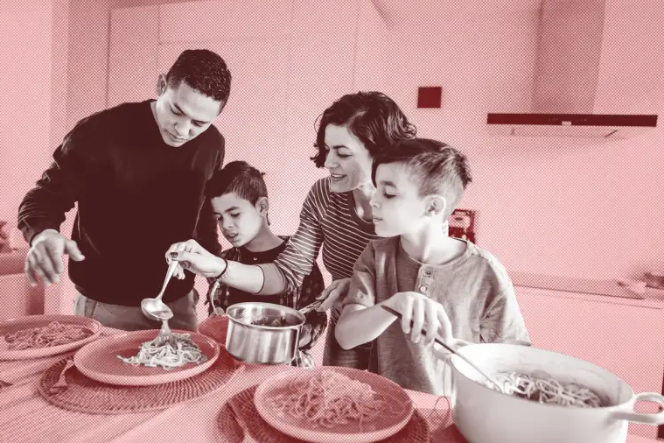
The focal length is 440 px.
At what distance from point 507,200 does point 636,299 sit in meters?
1.02

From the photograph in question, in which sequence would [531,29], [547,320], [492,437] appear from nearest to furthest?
[492,437] → [547,320] → [531,29]

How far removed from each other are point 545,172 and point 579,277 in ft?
2.51

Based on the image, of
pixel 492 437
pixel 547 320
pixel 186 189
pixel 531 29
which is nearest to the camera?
pixel 492 437

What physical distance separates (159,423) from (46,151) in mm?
3584

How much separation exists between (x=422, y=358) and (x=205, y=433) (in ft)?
1.98

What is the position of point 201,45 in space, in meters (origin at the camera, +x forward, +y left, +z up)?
(3.12, 0.93, 1.25)

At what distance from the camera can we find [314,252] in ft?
5.02

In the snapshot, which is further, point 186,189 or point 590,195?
point 590,195

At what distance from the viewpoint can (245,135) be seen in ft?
10.0

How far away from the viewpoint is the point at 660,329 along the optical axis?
7.80ft

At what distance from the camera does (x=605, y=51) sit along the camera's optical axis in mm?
2679

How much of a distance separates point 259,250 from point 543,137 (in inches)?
91.5

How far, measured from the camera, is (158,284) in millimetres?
1774

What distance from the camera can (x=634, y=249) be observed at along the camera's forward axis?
2877 millimetres

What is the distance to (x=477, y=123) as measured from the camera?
10.5ft

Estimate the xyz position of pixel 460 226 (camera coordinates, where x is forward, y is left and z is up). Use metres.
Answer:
(3.14, -0.93, -0.04)

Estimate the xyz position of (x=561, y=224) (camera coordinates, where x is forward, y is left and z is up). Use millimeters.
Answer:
(3020, -1602, -22)

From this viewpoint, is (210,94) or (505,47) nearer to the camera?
(210,94)

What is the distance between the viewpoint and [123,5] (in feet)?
11.4

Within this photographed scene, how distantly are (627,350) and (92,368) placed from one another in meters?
2.71

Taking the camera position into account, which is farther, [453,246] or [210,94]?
[210,94]

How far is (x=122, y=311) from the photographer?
175 centimetres
